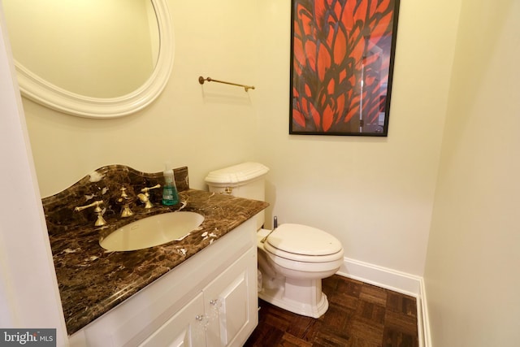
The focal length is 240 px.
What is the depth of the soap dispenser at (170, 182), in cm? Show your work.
Endpoints: (167, 164), (167, 206)
Actual size ≈ 20.3 cm
Size in the image = 206 - 164 = 42 px
Distance = focal length · actual size / size in the image = 240 · 20.3 / 42 = 116.0 cm
